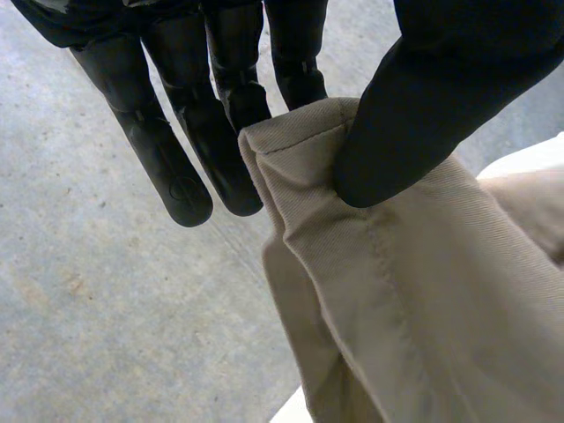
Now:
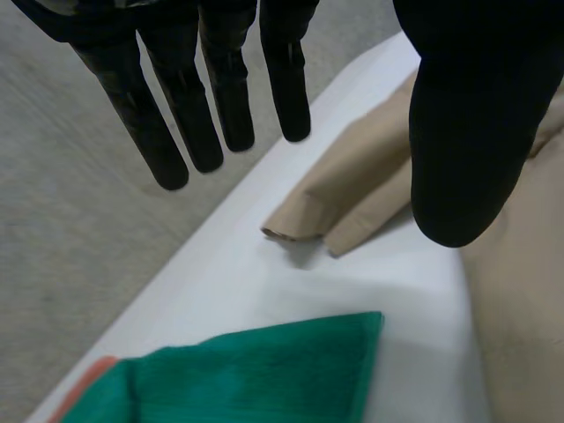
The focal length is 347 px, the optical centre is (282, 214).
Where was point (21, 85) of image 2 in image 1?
[212, 217]
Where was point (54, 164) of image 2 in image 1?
[229, 280]
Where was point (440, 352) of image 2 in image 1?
out of view
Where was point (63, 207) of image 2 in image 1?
[232, 317]
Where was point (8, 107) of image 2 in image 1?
[202, 236]
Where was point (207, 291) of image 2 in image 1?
out of view
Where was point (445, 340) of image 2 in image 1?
out of view
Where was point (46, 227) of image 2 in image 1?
[219, 335]
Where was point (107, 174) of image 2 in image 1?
[267, 288]
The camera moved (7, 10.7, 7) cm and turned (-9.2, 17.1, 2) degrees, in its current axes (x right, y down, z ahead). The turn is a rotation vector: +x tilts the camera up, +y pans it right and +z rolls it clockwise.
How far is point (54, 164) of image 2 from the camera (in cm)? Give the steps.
Same point in image 1: (229, 280)
Lens distortion: small
Corrected for the turn = (229, 280) rotated by (9.2, -17.1, -2) degrees = (118, 230)
Shift in y = 230 - 164 = 66 px
Pixels from centre = 230 - 214 = 16 px
Depth = (focal length · move down - pixels from centre · move ahead) / shift = (347 · 10.7 - 16 · 7) / 66 = (3712.9 - 112) / 66 = 3600.9 / 66 = 54.6 cm
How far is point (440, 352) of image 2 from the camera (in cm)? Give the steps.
Same point in image 1: out of view, so can't triangulate
Depth ≈ 17.1 cm
